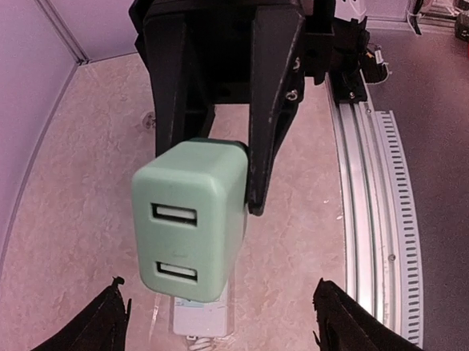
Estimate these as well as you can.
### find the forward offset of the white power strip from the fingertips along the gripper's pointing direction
~15.7cm.

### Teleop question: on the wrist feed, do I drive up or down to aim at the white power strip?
Down.

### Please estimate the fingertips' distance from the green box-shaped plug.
~5.3cm.

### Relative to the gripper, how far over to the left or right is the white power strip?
2.8cm left.

